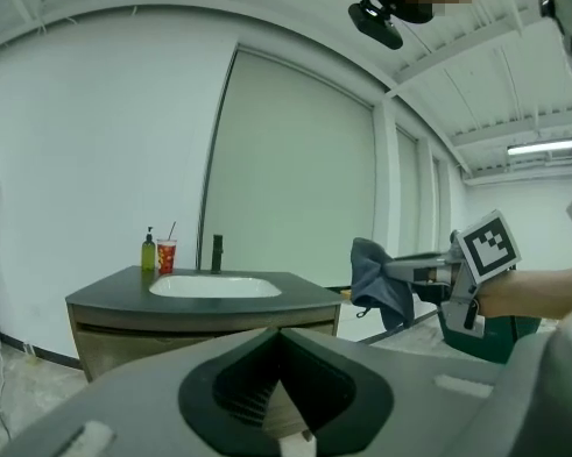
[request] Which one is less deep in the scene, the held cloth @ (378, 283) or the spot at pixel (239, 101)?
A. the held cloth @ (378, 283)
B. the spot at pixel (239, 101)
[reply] A
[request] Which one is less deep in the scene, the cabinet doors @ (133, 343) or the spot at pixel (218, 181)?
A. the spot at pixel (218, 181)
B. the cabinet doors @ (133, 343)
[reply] B
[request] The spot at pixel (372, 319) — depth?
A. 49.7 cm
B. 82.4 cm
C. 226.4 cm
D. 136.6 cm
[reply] D
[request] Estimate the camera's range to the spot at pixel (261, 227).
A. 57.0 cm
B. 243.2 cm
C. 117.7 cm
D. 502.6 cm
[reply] C
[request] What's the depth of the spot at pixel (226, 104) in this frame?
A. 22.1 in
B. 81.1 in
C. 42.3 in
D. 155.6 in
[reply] C
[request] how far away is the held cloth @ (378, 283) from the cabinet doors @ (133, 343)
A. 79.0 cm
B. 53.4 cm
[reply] B
